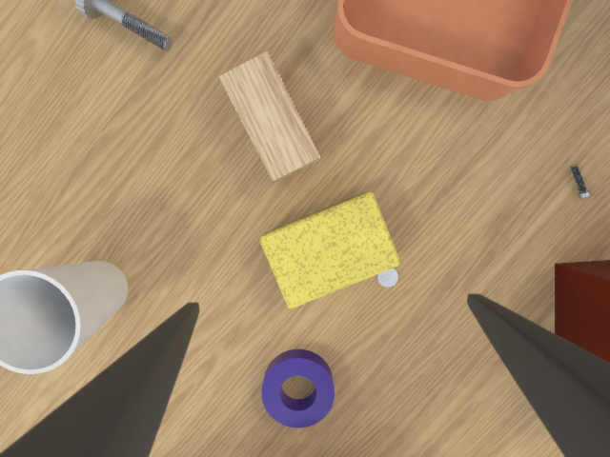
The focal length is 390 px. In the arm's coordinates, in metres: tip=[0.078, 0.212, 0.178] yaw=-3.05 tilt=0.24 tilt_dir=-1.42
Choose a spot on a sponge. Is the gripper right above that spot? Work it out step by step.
Sponge: at (330, 249)
Spot straight below the gripper: (317, 237)
Gap right in the image ≈ 0.010 m
Gap up in the image ≈ -0.010 m
Image right, in the arm's axes = (cos(yaw), sin(yaw)) = (cos(-3.05), sin(-3.05)) = (-0.996, -0.091)
Image up, in the arm's axes = (-sin(yaw), cos(yaw)) = (0.091, -0.996)
Move = gap right · image right + gap up · image up = 0.010 · (-0.996, -0.091) + (-0.010) · (0.091, -0.996) = (-0.011, 0.009) m
New position = tip + move = (0.078, 0.212) + (-0.011, 0.009) = (0.067, 0.221) m
Distance to move = √((-0.011)² + 0.009²) = 0.014 m
Lined up (within 0.02 m)? 0.014 < 0.02, so yes
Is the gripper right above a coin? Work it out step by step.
Coin: at (388, 278)
Spot straight below the gripper: (317, 237)
Gap right in the image ≈ 0.062 m
Gap up in the image ≈ -0.043 m
Image right, in the arm's axes = (cos(yaw), sin(yaw)) = (cos(-3.05), sin(-3.05)) = (-0.996, -0.091)
Image up, in the arm's axes = (-sin(yaw), cos(yaw)) = (0.091, -0.996)
Move = gap right · image right + gap up · image up = 0.062 · (-0.996, -0.091) + (-0.043) · (0.091, -0.996) = (-0.066, 0.037) m
New position = tip + move = (0.078, 0.212) + (-0.066, 0.037) = (0.012, 0.249) m
Distance to move = √((-0.066)² + 0.037²) = 0.076 m
Lined up (within 0.02 m)? 0.076 ≥ 0.02, so no
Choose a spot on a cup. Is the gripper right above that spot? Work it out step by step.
Cup: at (50, 313)
Spot straight below the gripper: (317, 237)
Gap right in the image ≈ -0.217 m
Gap up in the image ≈ -0.055 m
Image right, in the arm's axes = (cos(yaw), sin(yaw)) = (cos(-3.05), sin(-3.05)) = (-0.996, -0.091)
Image up, in the arm's axes = (-sin(yaw), cos(yaw)) = (0.091, -0.996)
Move = gap right · image right + gap up · image up = -0.217 · (-0.996, -0.091) + (-0.055) · (0.091, -0.996) = (0.211, 0.075) m
New position = tip + move = (0.078, 0.212) + (0.211, 0.075) = (0.289, 0.287) m
Distance to move = √(0.211² + 0.075²) = 0.224 m
Lined up (within 0.02 m)? 0.224 ≥ 0.02, so no
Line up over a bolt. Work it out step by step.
Bolt: at (579, 183)
Spot straight below the gripper: (317, 237)
Gap right in the image ≈ 0.224 m
Gap up in the image ≈ 0.036 m
Image right, in the arm's axes = (cos(yaw), sin(yaw)) = (cos(-3.05), sin(-3.05)) = (-0.996, -0.091)
Image up, in the arm's axes = (-sin(yaw), cos(yaw)) = (0.091, -0.996)
Move = gap right · image right + gap up · image up = 0.224 · (-0.996, -0.091) + 0.036 · (0.091, -0.996) = (-0.220, -0.056) m
New position = tip + move = (0.078, 0.212) + (-0.220, -0.056) = (-0.142, 0.156) m
Distance to move = √((-0.220)² + (-0.056)²) = 0.227 m
Lined up to begin with (within 0.02 m)? 0.227 ≥ 0.02, so no
